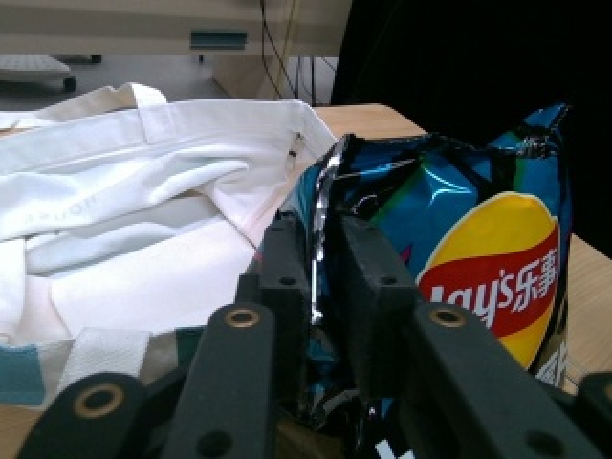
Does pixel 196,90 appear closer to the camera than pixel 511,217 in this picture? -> no
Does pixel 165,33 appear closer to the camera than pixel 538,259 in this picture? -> no
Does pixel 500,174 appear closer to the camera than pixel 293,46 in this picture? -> yes
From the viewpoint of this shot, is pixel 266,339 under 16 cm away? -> yes
